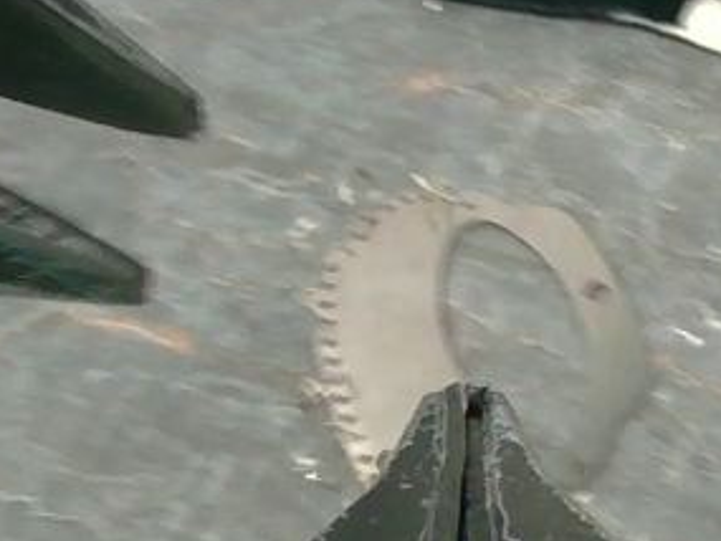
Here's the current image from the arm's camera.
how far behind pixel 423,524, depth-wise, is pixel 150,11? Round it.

about 52 cm

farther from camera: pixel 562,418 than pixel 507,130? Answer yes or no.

no

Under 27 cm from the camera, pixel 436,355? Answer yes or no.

no

